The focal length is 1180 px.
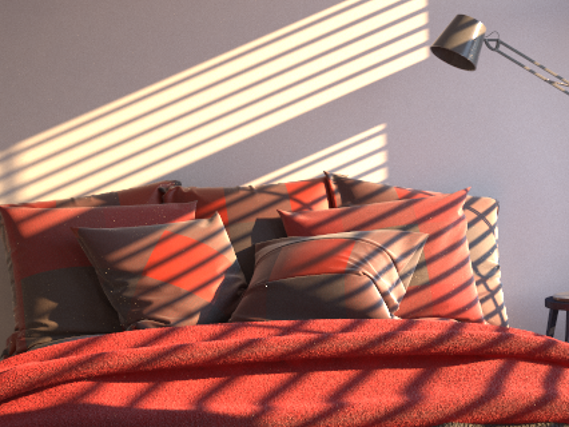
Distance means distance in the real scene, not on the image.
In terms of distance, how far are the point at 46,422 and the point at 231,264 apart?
5.35ft

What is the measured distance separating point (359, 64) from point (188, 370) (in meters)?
2.25

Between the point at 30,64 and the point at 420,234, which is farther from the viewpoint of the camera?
the point at 30,64

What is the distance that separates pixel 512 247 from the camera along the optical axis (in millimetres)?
5106

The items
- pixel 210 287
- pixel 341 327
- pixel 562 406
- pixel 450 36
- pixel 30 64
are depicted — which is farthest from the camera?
pixel 30 64

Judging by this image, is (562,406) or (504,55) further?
(504,55)

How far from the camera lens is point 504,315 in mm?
4610

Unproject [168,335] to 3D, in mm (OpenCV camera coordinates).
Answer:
(-328, 348, 3359)

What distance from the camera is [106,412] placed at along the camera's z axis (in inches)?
111

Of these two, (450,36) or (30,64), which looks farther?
(30,64)

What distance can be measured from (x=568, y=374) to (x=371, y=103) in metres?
2.19

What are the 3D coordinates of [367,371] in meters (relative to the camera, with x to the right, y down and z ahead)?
(0.22, 0.42, 3.08)

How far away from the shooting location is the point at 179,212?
15.0 feet

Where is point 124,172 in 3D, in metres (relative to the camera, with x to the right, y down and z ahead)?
(-0.66, -0.17, 4.97)

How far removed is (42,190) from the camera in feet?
16.2

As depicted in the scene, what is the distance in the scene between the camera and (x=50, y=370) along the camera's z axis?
9.76ft

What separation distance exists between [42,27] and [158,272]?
1345 mm

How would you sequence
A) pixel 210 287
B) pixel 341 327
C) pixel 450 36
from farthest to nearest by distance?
pixel 450 36 > pixel 210 287 > pixel 341 327

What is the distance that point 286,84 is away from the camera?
500 cm

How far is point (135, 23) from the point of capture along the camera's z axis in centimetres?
494

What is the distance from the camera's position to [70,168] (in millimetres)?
4949

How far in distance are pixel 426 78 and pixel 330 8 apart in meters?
0.50

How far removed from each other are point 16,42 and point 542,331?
254 cm
